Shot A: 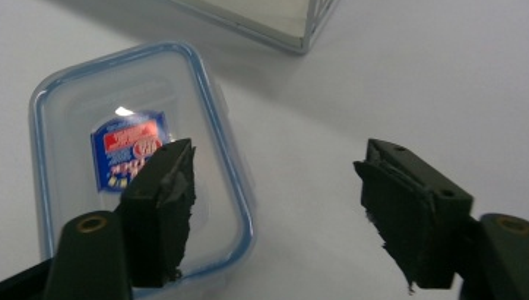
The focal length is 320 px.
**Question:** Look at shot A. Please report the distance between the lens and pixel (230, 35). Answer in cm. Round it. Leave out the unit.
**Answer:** 23

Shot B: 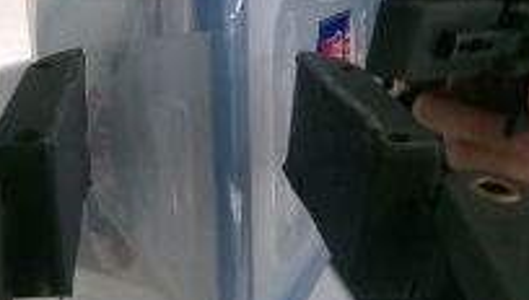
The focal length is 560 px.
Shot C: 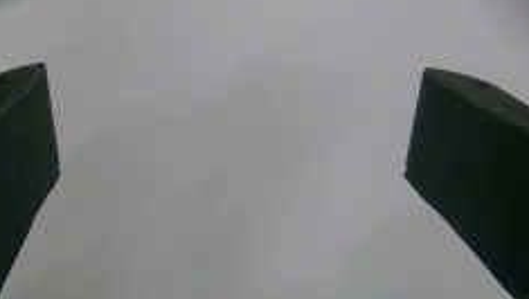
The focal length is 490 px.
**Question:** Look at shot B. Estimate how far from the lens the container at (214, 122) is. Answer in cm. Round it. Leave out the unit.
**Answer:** 10

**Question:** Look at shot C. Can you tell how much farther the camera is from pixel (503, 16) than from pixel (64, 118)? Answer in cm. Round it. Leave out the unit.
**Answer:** 6

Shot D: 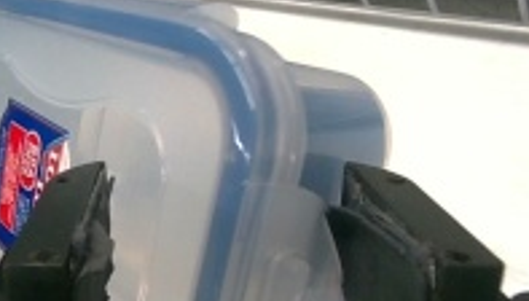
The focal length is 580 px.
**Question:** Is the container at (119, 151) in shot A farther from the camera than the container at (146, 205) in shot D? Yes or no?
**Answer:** yes

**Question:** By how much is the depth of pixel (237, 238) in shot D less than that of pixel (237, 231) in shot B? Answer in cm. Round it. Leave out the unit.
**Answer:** 3

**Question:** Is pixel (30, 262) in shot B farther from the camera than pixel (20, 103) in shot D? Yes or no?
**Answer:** no

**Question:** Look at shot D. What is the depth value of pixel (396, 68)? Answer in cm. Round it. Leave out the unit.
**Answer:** 20

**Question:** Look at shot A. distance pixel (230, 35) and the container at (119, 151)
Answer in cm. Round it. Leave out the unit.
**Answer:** 13

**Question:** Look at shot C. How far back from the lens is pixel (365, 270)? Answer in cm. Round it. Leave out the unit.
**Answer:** 17

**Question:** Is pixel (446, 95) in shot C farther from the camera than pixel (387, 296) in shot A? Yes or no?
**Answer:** no

